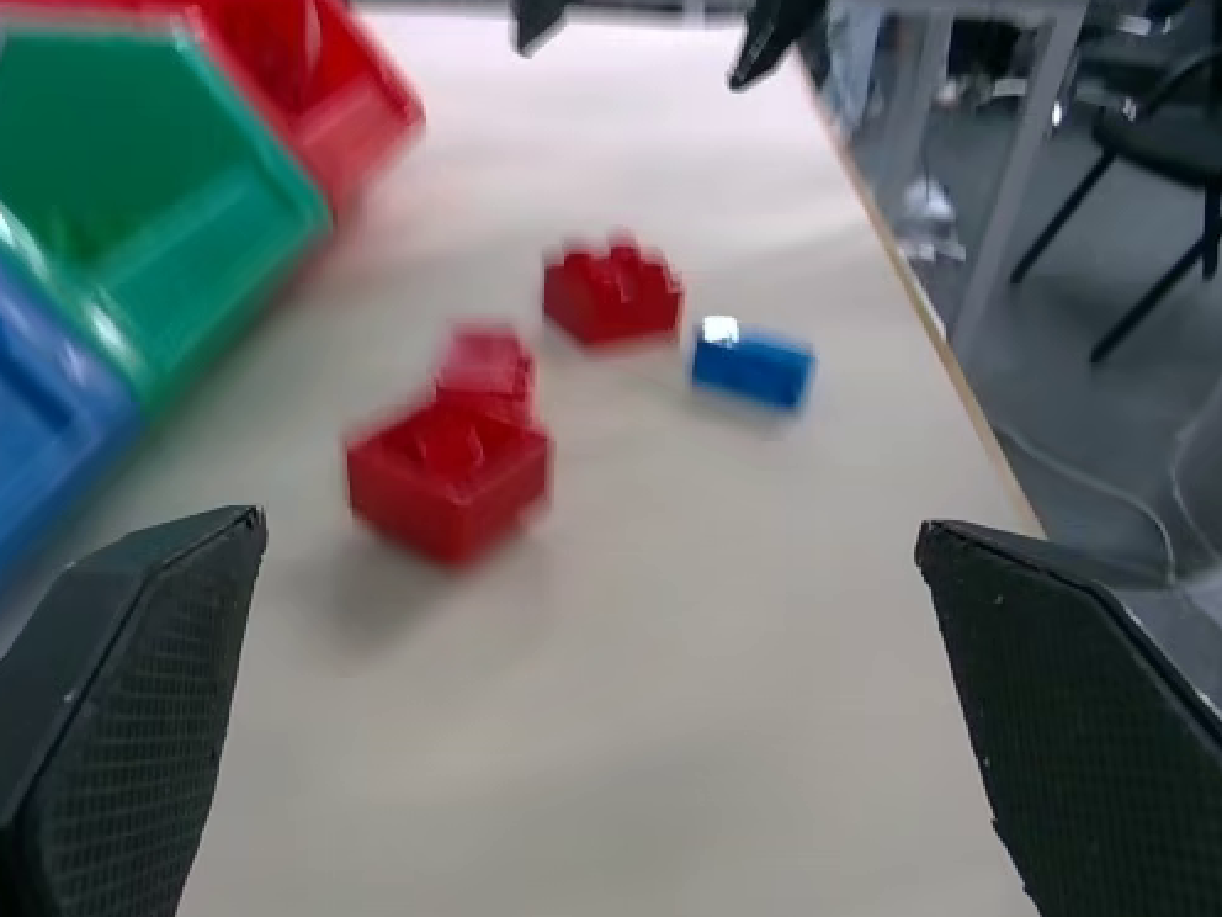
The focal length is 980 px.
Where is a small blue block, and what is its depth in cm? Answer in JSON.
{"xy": [747, 363], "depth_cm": 26.8}
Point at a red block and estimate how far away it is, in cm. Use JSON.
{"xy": [444, 479], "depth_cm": 20.5}
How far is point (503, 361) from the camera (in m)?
0.253
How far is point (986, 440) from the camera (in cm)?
25.6
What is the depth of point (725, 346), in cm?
27.0
